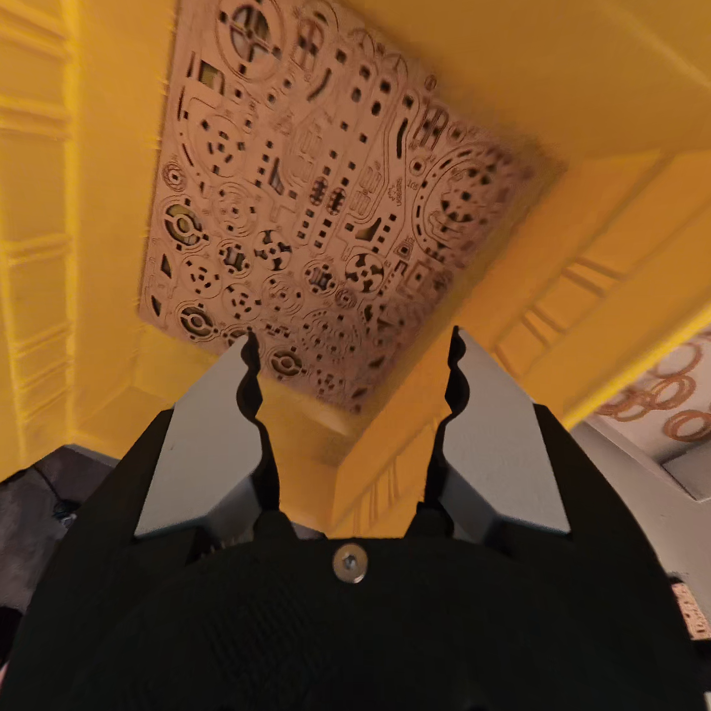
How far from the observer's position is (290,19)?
0.394 ft

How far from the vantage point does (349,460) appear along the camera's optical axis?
245 millimetres

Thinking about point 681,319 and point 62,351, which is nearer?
point 681,319

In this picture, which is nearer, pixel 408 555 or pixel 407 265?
pixel 408 555

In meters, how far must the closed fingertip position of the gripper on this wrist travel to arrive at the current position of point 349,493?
0.134

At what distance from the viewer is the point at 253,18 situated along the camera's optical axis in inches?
4.75

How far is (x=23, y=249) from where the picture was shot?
0.114 metres

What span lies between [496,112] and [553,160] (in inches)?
1.40

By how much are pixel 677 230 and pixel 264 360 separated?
0.200 m

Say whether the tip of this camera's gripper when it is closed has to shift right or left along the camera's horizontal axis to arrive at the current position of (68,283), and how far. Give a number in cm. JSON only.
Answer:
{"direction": "left", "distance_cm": 13.3}

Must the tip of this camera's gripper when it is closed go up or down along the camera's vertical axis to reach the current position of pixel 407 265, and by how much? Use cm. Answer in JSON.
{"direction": "up", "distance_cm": 3.7}

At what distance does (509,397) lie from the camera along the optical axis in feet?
0.299

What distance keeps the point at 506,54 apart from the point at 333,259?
0.103m

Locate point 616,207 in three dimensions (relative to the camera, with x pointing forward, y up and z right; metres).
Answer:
(0.111, 0.055, 0.097)

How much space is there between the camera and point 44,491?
5.012 feet

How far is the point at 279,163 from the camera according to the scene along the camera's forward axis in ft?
0.476

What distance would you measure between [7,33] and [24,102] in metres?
0.016

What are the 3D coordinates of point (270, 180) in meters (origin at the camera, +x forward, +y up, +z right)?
(0.149, 0.087, -0.042)

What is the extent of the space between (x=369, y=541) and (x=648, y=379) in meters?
0.245

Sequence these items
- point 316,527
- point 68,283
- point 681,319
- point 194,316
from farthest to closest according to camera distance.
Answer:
1. point 316,527
2. point 194,316
3. point 68,283
4. point 681,319

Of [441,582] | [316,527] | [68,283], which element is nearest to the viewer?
[441,582]

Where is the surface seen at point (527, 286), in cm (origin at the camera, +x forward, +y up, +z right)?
(13.8, 3.2, 7.9)

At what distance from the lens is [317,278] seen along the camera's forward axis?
0.568 feet

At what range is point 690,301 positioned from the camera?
0.079 metres

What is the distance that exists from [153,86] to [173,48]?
18 mm

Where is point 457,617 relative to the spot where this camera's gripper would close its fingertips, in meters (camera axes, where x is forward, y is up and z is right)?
(-0.109, -0.052, 0.017)

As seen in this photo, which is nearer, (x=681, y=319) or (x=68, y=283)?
(x=681, y=319)
